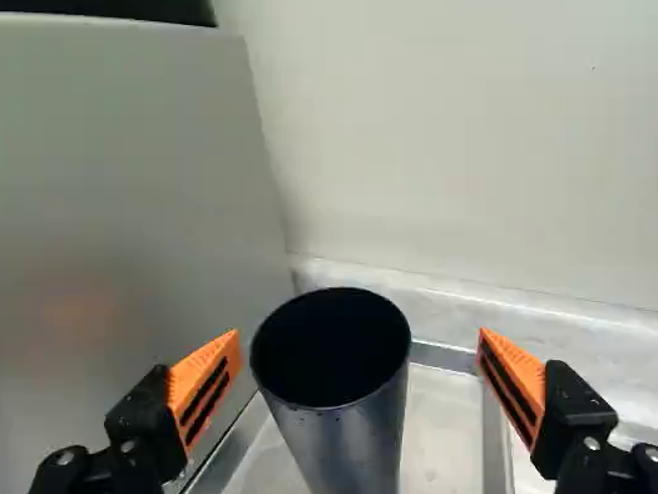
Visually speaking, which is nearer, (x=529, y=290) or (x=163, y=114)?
(x=163, y=114)

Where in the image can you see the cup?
(351, 463)

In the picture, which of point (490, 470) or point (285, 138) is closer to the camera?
point (490, 470)

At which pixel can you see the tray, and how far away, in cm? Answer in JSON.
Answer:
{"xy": [439, 458], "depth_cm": 24.1}

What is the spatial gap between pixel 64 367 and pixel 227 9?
31.7 centimetres

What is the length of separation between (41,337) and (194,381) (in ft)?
0.265

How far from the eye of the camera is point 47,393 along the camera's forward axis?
0.149 m

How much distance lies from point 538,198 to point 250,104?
0.829 feet

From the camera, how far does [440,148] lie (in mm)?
268

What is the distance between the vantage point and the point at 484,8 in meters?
0.215

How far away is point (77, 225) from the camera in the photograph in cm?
15.5

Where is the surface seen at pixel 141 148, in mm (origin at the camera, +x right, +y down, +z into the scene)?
(-102, -54, 178)

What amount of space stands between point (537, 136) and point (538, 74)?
1.71 inches

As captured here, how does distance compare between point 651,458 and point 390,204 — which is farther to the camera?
point 390,204

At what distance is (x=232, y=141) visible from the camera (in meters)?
0.236

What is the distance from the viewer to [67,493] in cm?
9.2

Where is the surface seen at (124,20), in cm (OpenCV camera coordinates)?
(-10.3, -11.4, 16.6)

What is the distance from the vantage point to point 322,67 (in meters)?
0.285

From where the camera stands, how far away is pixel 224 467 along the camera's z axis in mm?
253
